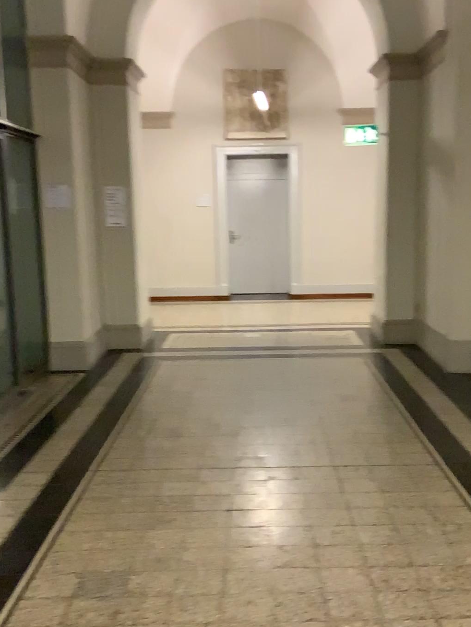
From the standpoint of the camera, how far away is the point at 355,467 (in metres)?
4.24

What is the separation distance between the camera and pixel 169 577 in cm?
306

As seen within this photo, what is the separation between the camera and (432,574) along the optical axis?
9.91 ft

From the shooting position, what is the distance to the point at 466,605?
9.13ft

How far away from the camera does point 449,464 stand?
424 centimetres

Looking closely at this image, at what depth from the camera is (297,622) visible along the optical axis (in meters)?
2.71

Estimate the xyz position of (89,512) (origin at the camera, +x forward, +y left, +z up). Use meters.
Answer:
(3.73, 0.73, -1.00)

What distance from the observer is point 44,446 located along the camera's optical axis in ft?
15.7

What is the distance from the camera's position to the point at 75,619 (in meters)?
2.77

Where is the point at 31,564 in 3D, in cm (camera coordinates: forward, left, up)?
(319, 88, -108)

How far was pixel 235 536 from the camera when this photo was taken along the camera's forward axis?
3418mm
